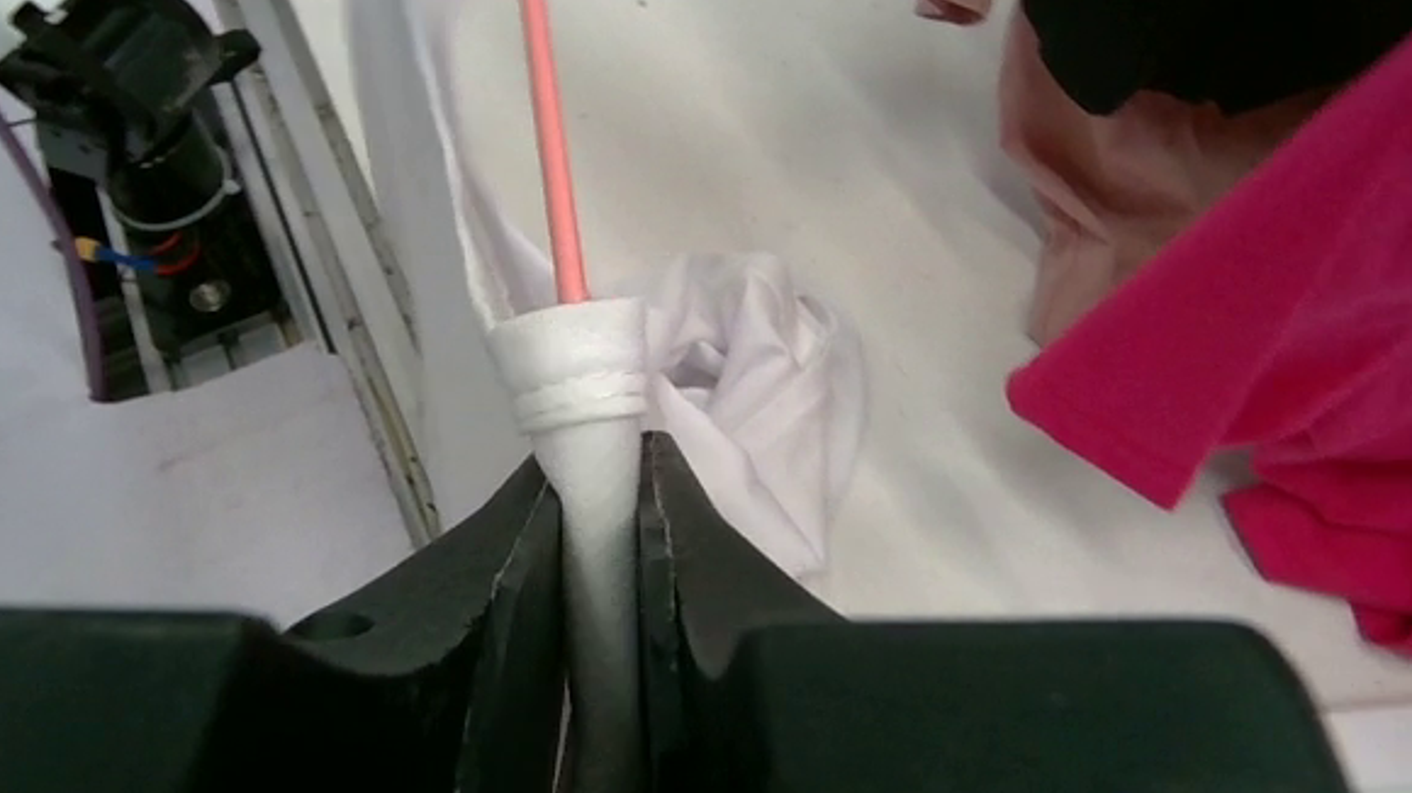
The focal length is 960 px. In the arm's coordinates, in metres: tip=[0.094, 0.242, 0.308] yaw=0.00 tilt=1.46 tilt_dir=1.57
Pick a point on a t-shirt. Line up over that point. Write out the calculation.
T-shirt: at (1269, 334)
Going straight down, the gripper lands at: (610, 453)
Offset right in the picture ≈ 0.179 m
Offset up in the picture ≈ 0.081 m
Picture right, in the arm's axes = (cos(yaw), sin(yaw)) = (cos(0.00), sin(0.00)) = (1.000, 0.000)
Picture up, in the arm's axes = (-sin(yaw), cos(yaw)) = (0.000, 1.000)
Move = offset right × picture right + offset up × picture up = 0.179 × (1.000, 0.000) + 0.081 × (0.000, 1.000) = (0.179, 0.081) m
Goal = tip + move = (0.094, 0.242) + (0.179, 0.081) = (0.273, 0.323) m
Length of the move = √(0.179² + 0.081²) = 0.196 m
Lined up to begin with (within 0.02 m)? 0.196 ≥ 0.02, so no
